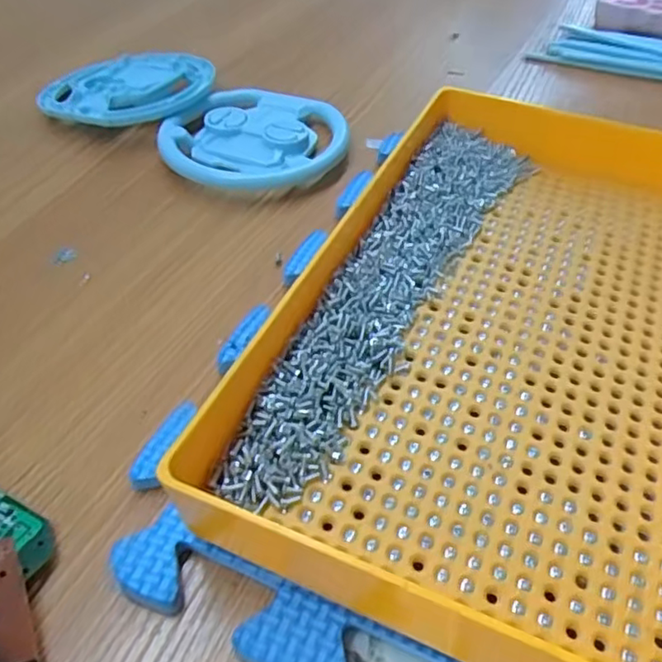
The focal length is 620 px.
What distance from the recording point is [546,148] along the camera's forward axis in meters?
0.303

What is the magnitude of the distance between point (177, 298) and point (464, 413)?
0.452 ft

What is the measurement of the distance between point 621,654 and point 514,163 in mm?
223

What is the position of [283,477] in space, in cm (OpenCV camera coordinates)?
(-1.4, 4.5, 18.8)

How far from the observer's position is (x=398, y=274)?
243 millimetres

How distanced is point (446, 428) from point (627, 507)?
2.28 inches

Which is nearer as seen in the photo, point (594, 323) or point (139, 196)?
point (594, 323)

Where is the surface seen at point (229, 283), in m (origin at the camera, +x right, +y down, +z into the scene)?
(-0.046, -0.022, 0.281)

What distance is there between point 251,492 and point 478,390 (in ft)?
0.277

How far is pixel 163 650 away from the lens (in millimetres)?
176

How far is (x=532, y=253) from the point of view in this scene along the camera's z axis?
10.39 inches

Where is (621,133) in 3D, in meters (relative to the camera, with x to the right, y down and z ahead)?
(0.135, -0.092, 0.286)

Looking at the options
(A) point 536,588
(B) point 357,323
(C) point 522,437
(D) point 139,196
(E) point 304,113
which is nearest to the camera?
(A) point 536,588

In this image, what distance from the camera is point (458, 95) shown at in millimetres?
305

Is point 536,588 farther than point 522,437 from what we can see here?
No

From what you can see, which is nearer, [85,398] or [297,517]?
[297,517]

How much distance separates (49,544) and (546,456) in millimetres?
159

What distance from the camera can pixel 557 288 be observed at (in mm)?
249

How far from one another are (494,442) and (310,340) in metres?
0.070

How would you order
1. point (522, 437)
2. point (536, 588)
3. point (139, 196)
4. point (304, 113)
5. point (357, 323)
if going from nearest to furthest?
point (536, 588), point (522, 437), point (357, 323), point (139, 196), point (304, 113)

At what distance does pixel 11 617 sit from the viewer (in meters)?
0.172

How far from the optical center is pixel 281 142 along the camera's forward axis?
336mm

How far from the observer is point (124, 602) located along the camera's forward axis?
185 millimetres
